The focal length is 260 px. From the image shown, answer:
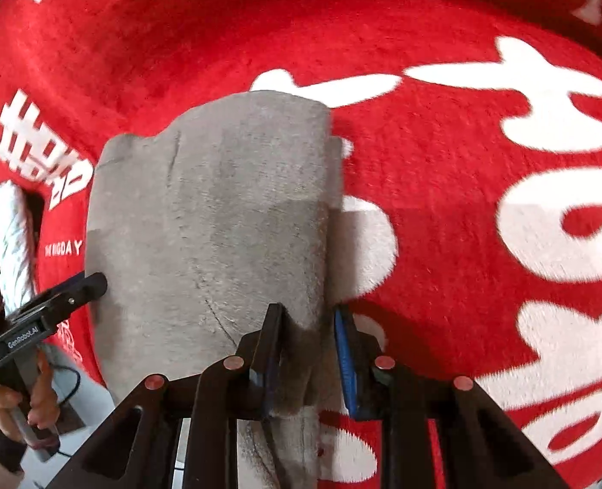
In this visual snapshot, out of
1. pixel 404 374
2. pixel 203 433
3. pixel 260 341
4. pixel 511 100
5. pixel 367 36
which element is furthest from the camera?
pixel 367 36

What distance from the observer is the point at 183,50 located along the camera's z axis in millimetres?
190

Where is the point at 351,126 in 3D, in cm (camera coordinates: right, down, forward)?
(3.2, -7.6, 15.6)

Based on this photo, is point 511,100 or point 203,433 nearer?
point 203,433

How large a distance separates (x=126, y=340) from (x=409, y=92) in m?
0.26

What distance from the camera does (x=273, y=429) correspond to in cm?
11.6

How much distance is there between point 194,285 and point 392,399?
0.366 feet

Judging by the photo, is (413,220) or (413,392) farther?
(413,220)

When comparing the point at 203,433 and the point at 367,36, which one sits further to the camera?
the point at 367,36

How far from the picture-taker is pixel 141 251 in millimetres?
152

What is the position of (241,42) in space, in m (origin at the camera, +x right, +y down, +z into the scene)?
(-0.057, -0.187, 0.189)

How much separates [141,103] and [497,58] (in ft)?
1.22

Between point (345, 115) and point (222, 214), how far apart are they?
102 millimetres

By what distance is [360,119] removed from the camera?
0.506 ft

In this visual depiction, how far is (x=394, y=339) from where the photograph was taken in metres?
0.13

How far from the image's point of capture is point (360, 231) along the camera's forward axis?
0.14m

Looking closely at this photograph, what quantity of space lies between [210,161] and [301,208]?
0.06m

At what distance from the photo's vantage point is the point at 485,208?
0.388 feet

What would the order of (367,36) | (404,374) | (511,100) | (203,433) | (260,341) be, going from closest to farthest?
(203,433) → (404,374) → (260,341) → (511,100) → (367,36)

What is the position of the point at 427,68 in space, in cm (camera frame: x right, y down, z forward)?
(8.6, -12.2, 13.7)

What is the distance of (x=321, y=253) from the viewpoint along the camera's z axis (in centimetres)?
12.0

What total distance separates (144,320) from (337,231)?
13.4 cm

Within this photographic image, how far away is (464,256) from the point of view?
0.12 m
